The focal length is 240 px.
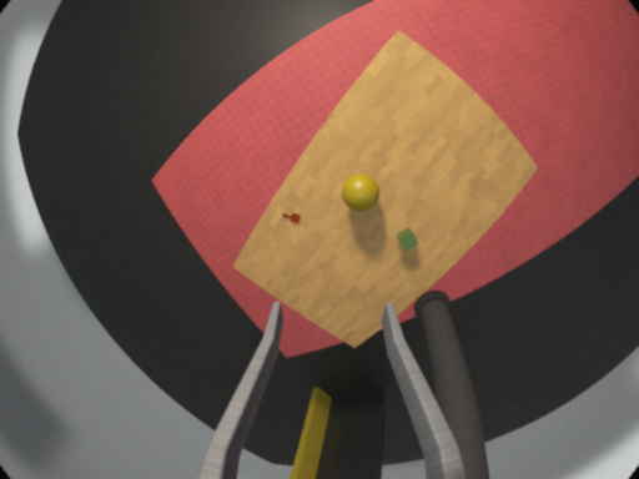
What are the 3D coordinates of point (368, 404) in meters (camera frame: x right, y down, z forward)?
(0.421, 1.413, 1.716)

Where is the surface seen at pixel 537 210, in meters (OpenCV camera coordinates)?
(0.480, -0.065, 0.381)

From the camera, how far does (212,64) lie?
1.032m

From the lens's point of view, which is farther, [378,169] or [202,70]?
[202,70]

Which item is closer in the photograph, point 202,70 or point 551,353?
point 202,70

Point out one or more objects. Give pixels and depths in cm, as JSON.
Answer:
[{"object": "ball", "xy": [361, 192], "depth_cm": 38.5}, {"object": "key", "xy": [292, 217], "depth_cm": 49.3}, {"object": "cube", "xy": [407, 240], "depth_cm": 44.0}]

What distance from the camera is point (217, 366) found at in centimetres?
213.8

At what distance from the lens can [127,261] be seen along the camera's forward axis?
180.2 cm

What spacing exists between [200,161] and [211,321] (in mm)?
1727

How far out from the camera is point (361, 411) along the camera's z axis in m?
1.694

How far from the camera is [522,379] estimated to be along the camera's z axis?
61.59 inches

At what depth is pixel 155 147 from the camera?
1.297 meters

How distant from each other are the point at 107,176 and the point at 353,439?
2.976 meters

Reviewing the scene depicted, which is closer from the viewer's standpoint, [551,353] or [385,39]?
[385,39]

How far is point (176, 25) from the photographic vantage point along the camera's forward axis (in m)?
0.927

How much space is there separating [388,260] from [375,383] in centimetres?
179.6

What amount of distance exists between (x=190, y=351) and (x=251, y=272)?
7.443ft

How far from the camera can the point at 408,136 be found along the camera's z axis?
392mm
